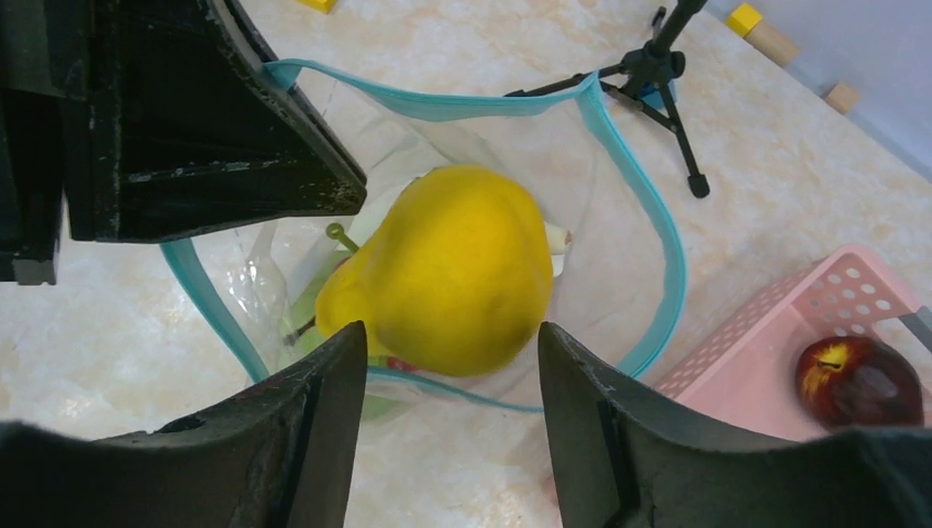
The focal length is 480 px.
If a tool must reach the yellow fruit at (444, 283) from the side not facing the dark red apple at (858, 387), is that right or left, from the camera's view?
Left
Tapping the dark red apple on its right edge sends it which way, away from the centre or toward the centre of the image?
Toward the centre
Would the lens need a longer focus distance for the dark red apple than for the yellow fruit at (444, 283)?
Yes
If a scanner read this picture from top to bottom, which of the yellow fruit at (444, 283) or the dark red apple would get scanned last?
The dark red apple
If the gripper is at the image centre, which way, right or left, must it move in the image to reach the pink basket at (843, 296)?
Right
